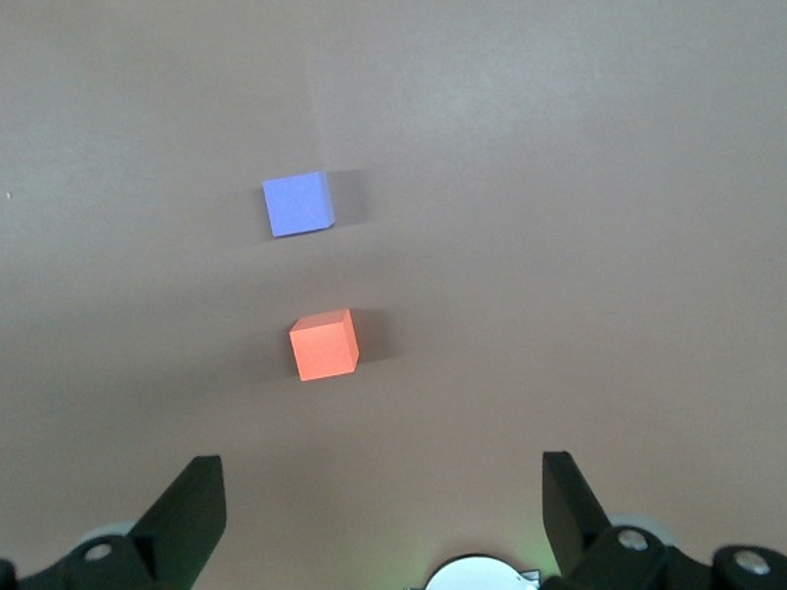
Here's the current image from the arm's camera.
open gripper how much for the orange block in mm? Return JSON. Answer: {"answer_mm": 72}
